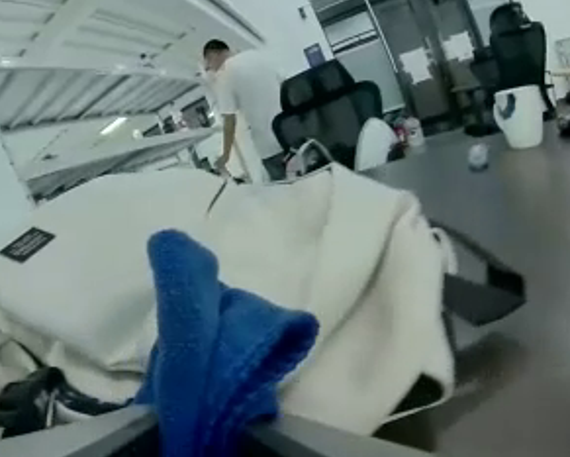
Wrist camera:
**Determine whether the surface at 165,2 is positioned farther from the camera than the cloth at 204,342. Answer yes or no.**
Yes

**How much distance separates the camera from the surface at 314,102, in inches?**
About 54.2 in

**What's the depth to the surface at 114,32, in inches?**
About 95.3 in

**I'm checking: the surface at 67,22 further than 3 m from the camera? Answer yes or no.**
No

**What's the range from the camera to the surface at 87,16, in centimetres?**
About 165.8 cm

